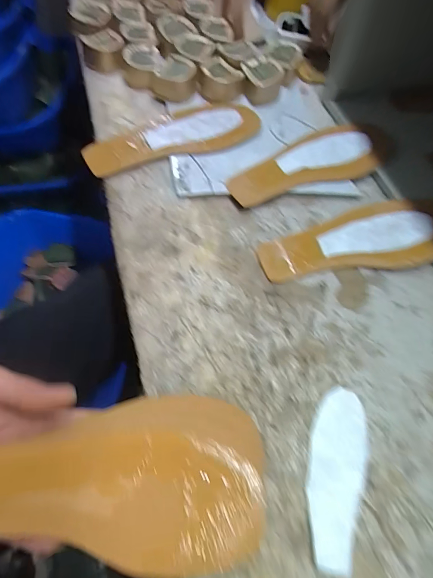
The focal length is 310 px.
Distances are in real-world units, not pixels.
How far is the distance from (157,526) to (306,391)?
145mm

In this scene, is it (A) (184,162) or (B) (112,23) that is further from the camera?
(B) (112,23)

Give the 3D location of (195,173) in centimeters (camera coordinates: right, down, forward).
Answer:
(-2.4, -12.9, 35.3)

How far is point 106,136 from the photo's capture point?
37.0 cm

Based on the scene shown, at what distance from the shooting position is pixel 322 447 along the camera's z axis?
0.242 meters

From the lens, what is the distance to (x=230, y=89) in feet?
1.283

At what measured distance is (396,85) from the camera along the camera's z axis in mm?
403

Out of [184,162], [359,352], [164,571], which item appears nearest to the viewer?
[164,571]

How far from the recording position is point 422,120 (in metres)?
0.405

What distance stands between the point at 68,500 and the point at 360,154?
16.74 inches

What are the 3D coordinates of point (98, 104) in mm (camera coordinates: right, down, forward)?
(-148, -231, 394)

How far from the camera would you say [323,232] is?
12.84 inches

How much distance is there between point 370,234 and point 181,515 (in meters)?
0.299

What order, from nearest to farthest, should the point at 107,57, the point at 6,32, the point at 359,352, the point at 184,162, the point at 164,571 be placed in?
the point at 164,571 → the point at 359,352 → the point at 184,162 → the point at 107,57 → the point at 6,32

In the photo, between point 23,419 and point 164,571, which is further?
point 23,419

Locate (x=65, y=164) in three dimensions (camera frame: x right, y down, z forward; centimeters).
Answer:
(-48.3, -39.7, 100.5)

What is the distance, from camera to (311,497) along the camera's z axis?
0.229 metres

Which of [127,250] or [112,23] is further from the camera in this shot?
[112,23]

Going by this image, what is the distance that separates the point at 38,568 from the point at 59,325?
1.744 feet

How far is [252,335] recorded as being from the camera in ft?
0.926

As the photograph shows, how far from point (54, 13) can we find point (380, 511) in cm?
123.4

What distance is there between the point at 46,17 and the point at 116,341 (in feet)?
3.319

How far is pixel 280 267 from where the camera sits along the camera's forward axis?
0.309m
